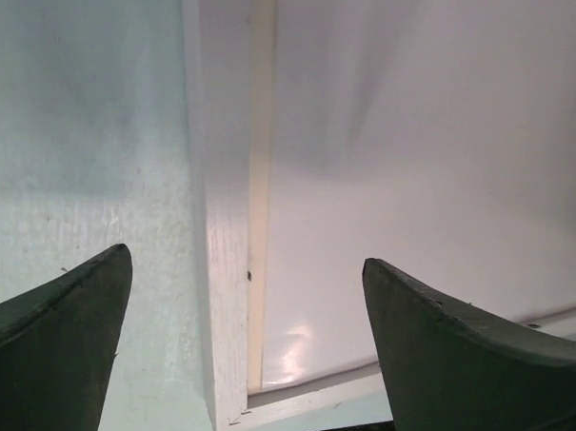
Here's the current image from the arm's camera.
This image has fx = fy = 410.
Determine if the white sheet at (x=435, y=182) is positioned left of the end effector. Answer in JSON. Answer: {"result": false}
